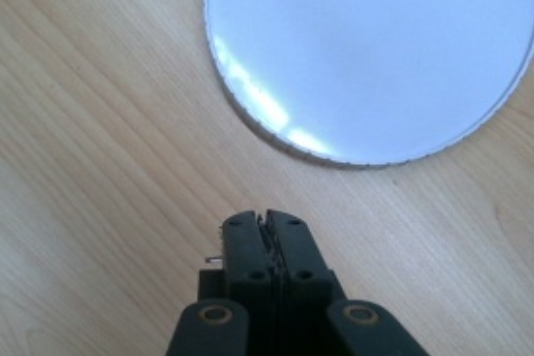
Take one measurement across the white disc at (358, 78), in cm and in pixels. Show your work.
Actual size ≈ 14.9 cm
Edges: (221, 78), (519, 78)
Size in the image = 519 − 221 = 298 px
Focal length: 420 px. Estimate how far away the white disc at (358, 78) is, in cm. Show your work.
Distance from the camera = focal length × actual size / size in the image = 420 × 14.9 / 298 = 21.0 cm
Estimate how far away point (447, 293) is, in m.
0.22
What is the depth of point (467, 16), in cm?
21.1
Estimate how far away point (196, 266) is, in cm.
23.2
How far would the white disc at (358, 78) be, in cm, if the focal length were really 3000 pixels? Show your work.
Distance from the camera = focal length × actual size / size in the image = 3000 × 14.9 / 298 = 150.0 cm
